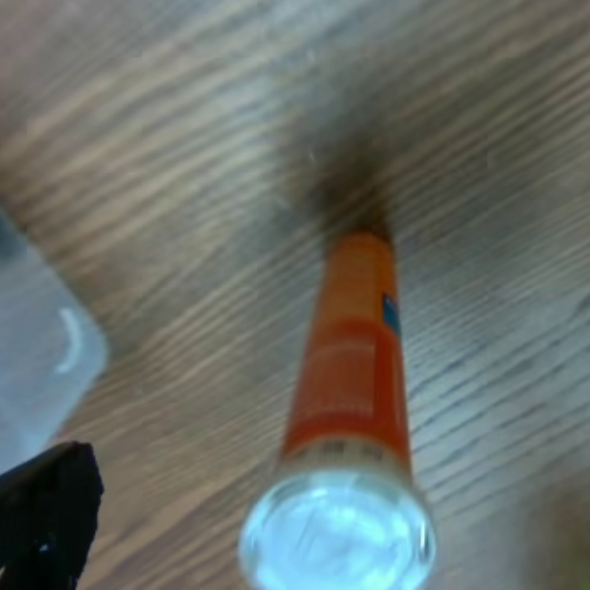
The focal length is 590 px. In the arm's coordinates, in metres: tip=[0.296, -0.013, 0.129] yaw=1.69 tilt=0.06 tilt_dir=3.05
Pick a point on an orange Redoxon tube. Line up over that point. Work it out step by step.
Orange Redoxon tube: pixel (339, 524)
Spot straight below the gripper: (364, 265)
Offset right in the image ≈ -0.005 m
Offset up in the image ≈ -0.014 m
Image right, in the arm's axes = (cos(yaw), sin(yaw)) = (cos(1.69), sin(1.69)) = (-0.119, 0.993)
Image up, in the arm's axes = (-sin(yaw), cos(yaw)) = (-0.993, -0.119)
Move = offset right × image right + offset up × image up = -0.005 × (-0.119, 0.993) + (-0.014) × (-0.993, -0.119) = (0.014, -0.003) m
Target = tip + move = (0.296, -0.013) + (0.014, -0.003) = (0.310, -0.016) m
Length of the move = √(0.014² + (-0.003)²) = 0.014 m
Lined up before moving (within 0.02 m)? 0.014 < 0.02, so yes
